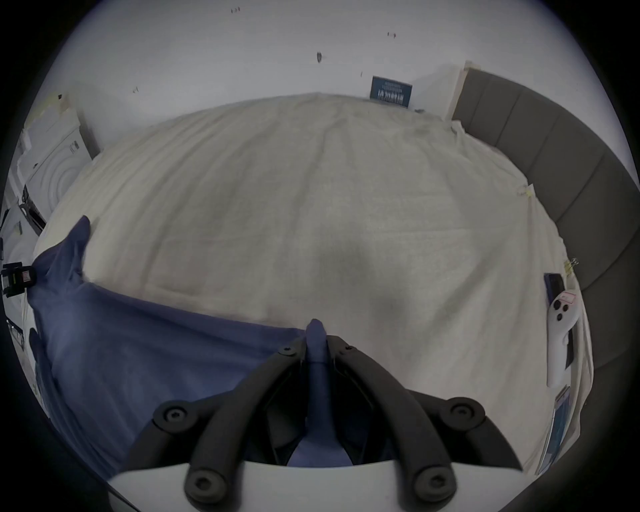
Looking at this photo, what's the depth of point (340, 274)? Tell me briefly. The photo places point (340, 274) at a depth of 6.4 inches.
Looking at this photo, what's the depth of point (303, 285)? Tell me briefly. The photo places point (303, 285) at a depth of 6.2 inches.
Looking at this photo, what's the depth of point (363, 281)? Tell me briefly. The photo places point (363, 281) at a depth of 6.3 inches.
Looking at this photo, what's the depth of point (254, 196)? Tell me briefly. The photo places point (254, 196) at a depth of 8.3 inches.
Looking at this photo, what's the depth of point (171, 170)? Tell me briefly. The photo places point (171, 170) at a depth of 9.8 inches.
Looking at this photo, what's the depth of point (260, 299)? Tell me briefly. The photo places point (260, 299) at a depth of 5.9 inches.
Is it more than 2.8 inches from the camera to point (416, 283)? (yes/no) yes
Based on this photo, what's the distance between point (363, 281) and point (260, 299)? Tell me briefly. Point (363, 281) and point (260, 299) are 3.5 inches apart.
